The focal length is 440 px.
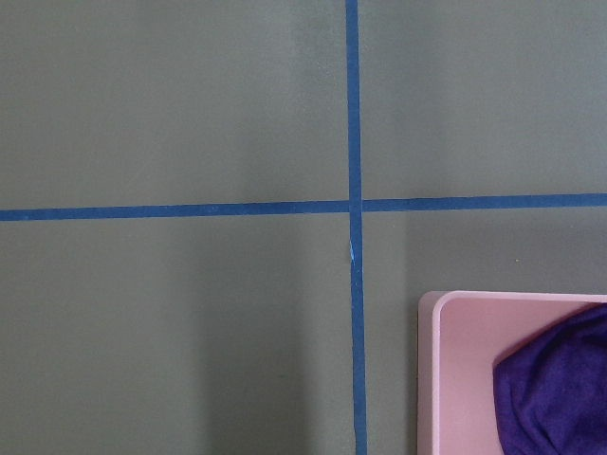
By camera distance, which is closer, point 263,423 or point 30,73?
point 263,423

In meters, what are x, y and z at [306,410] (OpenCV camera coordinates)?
(0.002, 0.152, 0.360)

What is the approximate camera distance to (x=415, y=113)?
36.4 cm

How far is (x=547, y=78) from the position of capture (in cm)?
35.6

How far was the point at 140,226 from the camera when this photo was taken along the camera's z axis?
0.380 meters

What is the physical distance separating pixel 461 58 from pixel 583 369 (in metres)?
0.258

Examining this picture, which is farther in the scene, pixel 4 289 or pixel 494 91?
pixel 4 289

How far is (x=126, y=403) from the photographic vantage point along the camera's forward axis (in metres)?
0.373

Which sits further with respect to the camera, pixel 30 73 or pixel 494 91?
pixel 30 73

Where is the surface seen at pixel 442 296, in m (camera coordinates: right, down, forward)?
(0.081, 0.041, 0.257)

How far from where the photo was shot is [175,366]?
371 millimetres

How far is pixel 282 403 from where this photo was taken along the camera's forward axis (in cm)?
36.2

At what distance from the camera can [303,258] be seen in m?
0.366

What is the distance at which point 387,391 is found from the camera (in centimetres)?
35.5

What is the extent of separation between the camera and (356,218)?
0.364 meters

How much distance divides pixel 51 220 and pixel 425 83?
0.344 m

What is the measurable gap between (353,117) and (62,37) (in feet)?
0.896

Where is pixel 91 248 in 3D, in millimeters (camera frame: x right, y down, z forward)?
(-186, 20, 383)

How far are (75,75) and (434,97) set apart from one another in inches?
12.42

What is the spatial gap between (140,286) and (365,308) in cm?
19.2

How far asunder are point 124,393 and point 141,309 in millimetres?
73
